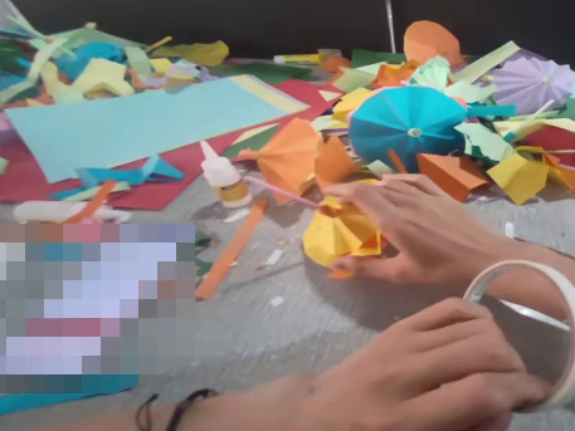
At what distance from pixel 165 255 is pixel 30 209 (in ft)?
0.600

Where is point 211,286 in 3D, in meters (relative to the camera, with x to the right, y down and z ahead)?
(-0.057, 0.078, 0.415)

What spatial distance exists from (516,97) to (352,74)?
0.960 ft

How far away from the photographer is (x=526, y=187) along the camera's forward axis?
1.266ft

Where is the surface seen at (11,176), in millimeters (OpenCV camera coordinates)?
(-312, -73, 645)

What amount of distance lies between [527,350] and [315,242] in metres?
0.218

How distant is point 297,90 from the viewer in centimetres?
71.2

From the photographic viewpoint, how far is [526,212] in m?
0.382

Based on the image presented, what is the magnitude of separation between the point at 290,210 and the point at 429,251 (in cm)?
21.8

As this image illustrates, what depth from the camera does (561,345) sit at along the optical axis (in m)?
0.276

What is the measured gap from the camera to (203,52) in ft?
2.904

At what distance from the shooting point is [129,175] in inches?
22.85

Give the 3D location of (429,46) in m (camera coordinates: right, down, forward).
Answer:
(0.222, -0.382, 0.619)

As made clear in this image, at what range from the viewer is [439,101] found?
41.4cm

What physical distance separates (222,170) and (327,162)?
102 millimetres

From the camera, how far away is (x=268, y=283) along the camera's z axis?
0.399 m

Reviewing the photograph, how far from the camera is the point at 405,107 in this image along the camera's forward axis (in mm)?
423
